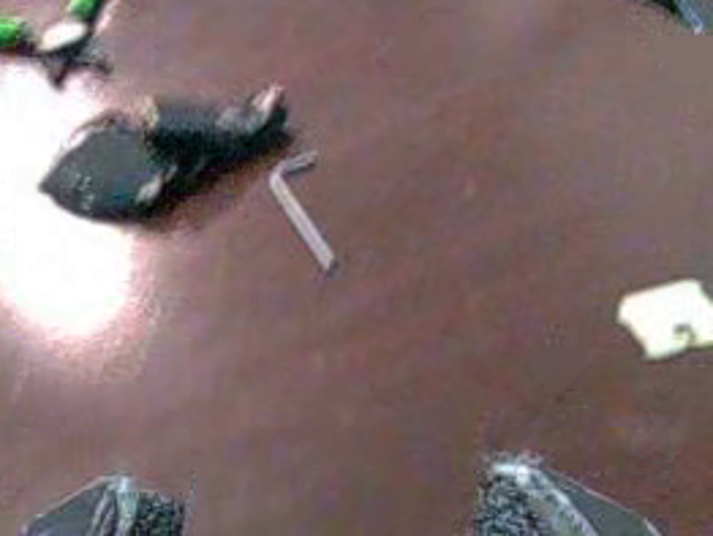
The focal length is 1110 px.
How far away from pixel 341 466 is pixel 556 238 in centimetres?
10.1

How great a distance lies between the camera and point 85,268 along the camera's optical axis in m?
0.327

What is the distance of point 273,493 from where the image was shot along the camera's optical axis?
0.252 m

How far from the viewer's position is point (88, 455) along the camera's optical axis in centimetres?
26.6

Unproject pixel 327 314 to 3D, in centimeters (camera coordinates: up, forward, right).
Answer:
(-1.3, 30.1, -0.8)

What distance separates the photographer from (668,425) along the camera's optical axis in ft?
0.864

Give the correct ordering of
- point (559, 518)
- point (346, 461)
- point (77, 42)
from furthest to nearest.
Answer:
point (77, 42), point (346, 461), point (559, 518)

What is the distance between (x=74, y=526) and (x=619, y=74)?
1.050 ft

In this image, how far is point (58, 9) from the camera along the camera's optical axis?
469 millimetres

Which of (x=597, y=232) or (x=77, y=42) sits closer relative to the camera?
(x=597, y=232)

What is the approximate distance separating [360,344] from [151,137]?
0.114m

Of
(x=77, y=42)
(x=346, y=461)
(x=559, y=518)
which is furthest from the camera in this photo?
(x=77, y=42)

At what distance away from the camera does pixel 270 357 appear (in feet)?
0.949

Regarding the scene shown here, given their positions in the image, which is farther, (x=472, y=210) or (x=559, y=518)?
(x=472, y=210)

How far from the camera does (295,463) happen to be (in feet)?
0.848

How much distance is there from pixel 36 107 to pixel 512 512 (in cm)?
34.4

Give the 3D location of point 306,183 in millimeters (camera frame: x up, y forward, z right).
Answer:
(26, 351, -17)

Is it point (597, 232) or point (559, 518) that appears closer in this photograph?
point (559, 518)

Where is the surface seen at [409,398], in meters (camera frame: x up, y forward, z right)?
(-0.032, 0.274, 0.012)

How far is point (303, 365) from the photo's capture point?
28.5 centimetres

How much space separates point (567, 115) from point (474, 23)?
0.069 metres

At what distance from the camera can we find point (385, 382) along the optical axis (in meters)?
0.279

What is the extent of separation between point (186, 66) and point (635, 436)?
23.0 cm
